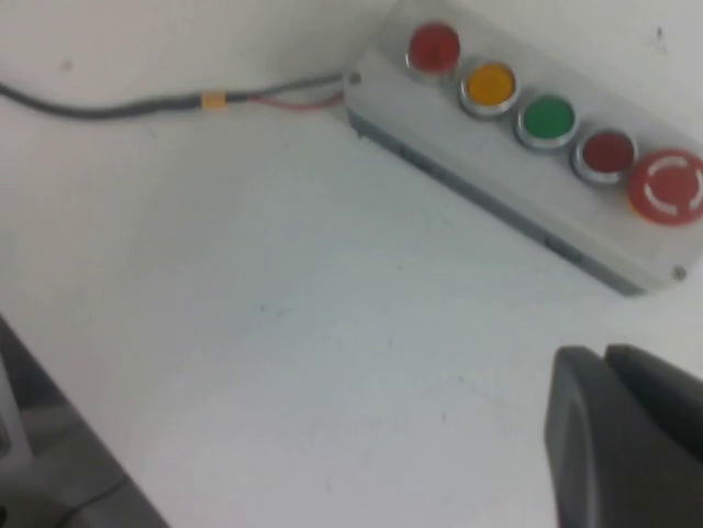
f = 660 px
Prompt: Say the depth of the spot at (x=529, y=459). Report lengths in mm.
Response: 381 mm, roughly.

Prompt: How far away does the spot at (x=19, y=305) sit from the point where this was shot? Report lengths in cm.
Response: I'd estimate 42.2 cm.

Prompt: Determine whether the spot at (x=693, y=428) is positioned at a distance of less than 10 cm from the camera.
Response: yes

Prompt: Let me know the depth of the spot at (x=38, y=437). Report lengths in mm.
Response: Around 407 mm.

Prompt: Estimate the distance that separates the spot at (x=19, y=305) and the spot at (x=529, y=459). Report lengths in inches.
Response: I get 12.8 in.

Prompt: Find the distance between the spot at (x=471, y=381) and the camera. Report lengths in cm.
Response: About 39.1 cm.

